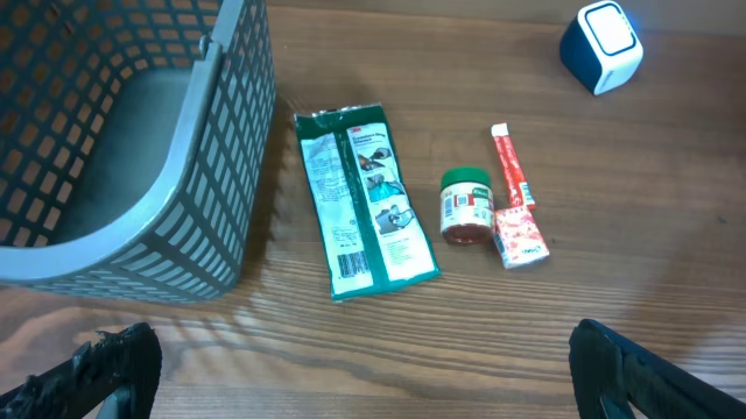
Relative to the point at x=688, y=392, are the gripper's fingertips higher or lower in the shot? Higher.
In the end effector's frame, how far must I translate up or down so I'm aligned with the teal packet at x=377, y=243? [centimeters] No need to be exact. Down by 18 cm.
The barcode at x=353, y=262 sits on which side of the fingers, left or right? Left.
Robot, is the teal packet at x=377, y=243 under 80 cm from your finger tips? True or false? True.
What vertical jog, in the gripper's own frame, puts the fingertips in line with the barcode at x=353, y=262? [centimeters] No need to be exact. Down by 20 cm.
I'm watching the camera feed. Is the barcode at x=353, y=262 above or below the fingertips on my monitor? Above.
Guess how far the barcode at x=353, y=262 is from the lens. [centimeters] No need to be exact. ~47 cm.
